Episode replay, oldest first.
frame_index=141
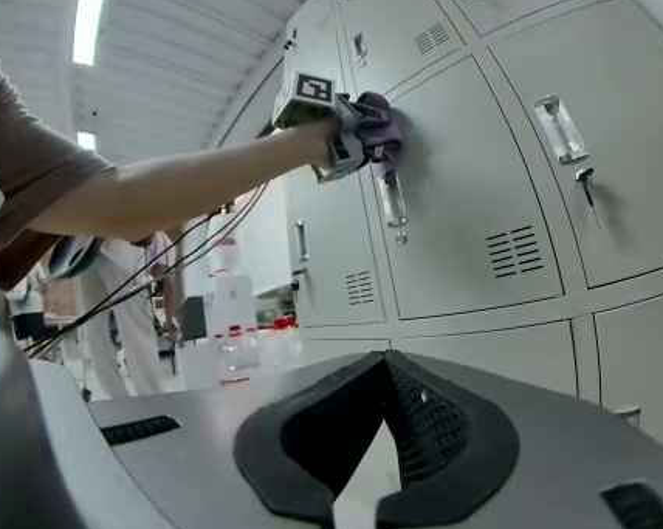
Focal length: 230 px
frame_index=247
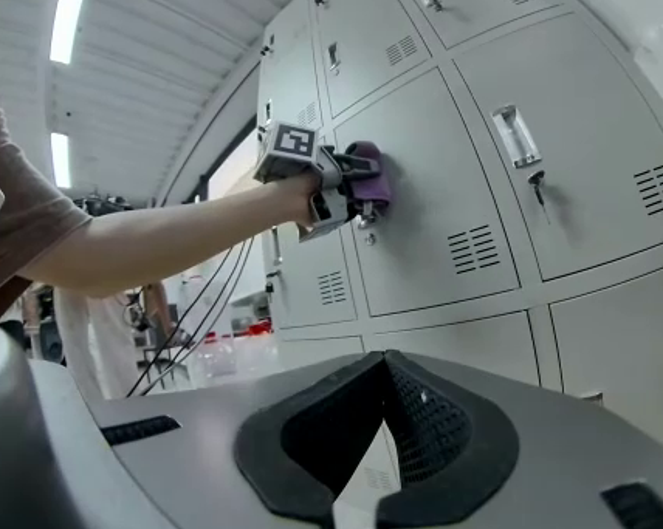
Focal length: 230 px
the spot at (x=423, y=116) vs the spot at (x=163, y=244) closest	the spot at (x=163, y=244)
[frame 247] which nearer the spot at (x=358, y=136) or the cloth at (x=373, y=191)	the cloth at (x=373, y=191)
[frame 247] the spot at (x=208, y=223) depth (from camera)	27.5 centimetres
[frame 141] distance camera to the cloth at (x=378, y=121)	35.0 centimetres
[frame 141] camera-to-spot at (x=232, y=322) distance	166.0 centimetres
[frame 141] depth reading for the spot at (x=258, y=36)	160.6 centimetres
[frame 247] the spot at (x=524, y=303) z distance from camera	24.9 centimetres
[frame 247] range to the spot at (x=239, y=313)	259.7 centimetres
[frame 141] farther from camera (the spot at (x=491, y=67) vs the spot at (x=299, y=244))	the spot at (x=299, y=244)
